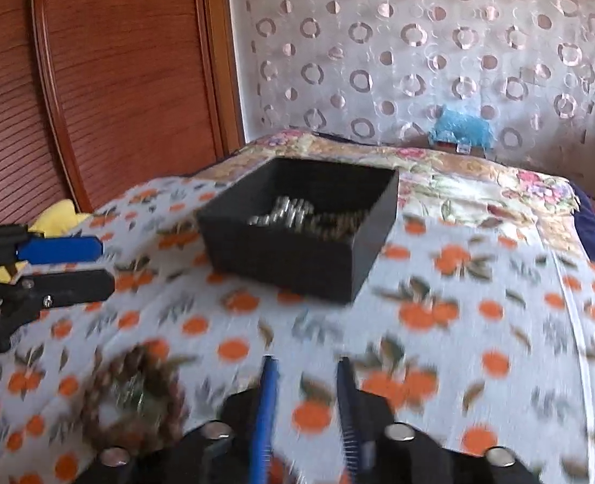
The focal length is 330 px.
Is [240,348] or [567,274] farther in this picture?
[567,274]

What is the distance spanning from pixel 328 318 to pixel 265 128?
2306mm

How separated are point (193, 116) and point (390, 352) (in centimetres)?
128.4

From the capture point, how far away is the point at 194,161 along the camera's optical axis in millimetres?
1295

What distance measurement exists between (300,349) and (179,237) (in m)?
0.196

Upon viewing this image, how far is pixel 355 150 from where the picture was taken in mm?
1362

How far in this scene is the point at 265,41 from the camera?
1.966m

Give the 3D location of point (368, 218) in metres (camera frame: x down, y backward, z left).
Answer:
(-0.016, -0.215, -0.046)

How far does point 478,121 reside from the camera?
1.671 metres

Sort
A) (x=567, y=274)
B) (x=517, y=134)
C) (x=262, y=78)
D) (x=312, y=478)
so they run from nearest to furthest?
(x=312, y=478) < (x=567, y=274) < (x=517, y=134) < (x=262, y=78)

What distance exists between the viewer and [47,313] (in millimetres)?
251

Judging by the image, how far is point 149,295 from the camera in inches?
10.18

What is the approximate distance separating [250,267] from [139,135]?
3.280ft

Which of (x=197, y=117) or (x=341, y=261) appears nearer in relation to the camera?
(x=341, y=261)

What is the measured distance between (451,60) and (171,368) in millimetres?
2054

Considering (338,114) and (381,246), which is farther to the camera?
(338,114)

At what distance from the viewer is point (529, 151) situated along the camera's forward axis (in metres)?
1.579

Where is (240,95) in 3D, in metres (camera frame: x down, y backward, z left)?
(-1.084, -2.261, 0.415)

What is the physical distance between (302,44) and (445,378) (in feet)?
7.232

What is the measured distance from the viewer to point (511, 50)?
136.3cm

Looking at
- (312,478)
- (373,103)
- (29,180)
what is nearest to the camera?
(312,478)

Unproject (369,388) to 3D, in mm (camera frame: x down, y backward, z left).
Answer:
(82, -171, -41)

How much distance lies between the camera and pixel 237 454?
0.222 feet
